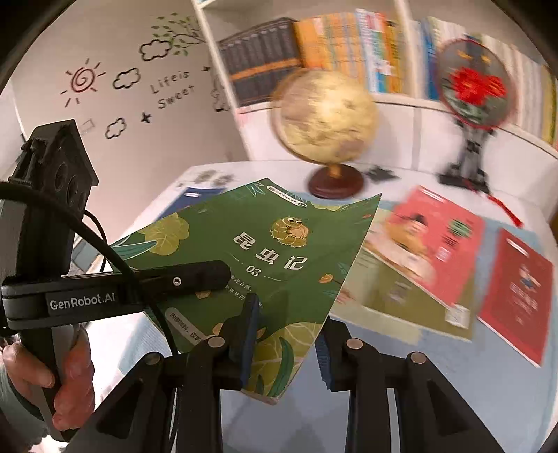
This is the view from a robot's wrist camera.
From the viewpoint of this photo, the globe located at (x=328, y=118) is 279 millimetres away.
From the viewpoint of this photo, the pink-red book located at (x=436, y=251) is 262 millimetres away.
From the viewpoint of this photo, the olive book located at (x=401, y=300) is 239 millimetres away.
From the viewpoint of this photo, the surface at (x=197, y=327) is 117 millimetres away.
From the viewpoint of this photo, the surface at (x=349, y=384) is 64 millimetres away.
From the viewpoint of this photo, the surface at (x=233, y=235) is 180 millimetres away.
